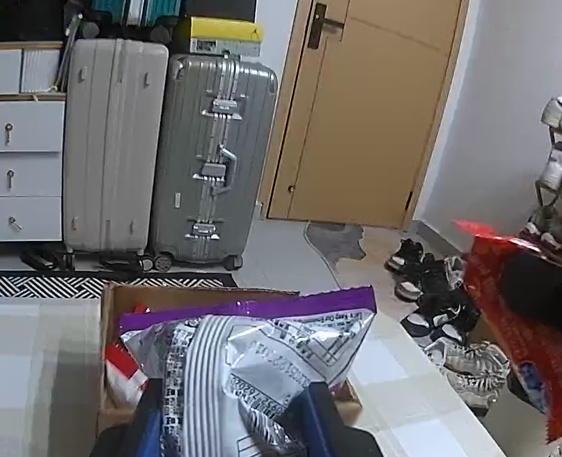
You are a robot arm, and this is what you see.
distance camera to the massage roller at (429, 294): not found
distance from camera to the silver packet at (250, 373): 13 cm
